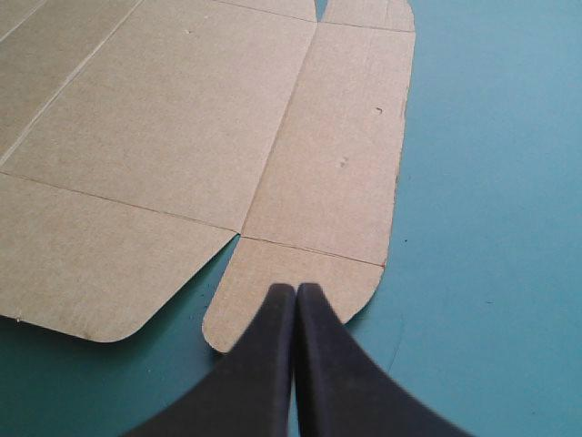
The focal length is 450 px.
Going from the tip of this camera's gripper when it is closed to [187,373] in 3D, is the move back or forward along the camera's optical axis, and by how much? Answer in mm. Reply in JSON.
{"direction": "forward", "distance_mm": 125}

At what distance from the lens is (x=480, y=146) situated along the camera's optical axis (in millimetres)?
363

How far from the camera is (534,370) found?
0.256 metres

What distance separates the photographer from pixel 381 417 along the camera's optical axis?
0.064m

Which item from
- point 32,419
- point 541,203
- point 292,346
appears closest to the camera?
point 292,346

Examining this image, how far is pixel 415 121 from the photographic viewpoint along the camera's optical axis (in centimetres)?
37.8

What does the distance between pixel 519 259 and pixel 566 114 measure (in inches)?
6.65

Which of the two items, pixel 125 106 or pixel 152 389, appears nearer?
pixel 152 389

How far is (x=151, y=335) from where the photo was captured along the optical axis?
25.8cm

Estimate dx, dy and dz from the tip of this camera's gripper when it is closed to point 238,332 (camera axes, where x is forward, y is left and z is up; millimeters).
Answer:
(136, 31, -45)

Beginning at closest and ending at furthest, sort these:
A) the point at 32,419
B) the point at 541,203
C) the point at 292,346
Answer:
the point at 292,346, the point at 32,419, the point at 541,203

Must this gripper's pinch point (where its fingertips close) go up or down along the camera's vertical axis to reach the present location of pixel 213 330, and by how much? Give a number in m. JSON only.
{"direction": "down", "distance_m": 0.044}

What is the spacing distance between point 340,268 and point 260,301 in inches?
2.19

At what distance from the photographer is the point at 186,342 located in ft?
0.842

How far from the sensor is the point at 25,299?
10.44 inches

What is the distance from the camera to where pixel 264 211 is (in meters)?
0.312

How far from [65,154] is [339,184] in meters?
0.204

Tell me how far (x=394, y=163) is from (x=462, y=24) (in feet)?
0.733

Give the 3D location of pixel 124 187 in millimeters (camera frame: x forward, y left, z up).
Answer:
(318, 117, 7)

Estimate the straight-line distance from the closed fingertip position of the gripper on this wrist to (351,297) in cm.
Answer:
16.0

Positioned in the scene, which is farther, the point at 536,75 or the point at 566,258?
the point at 536,75

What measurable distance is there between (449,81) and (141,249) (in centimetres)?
30.4

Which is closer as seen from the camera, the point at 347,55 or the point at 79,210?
the point at 79,210

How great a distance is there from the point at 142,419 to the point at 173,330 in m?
0.047

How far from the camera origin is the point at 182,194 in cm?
31.7

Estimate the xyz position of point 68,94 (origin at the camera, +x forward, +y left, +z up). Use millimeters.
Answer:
(376, 184, 85)

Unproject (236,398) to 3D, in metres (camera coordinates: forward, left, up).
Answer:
(0.068, 0.008, -0.030)
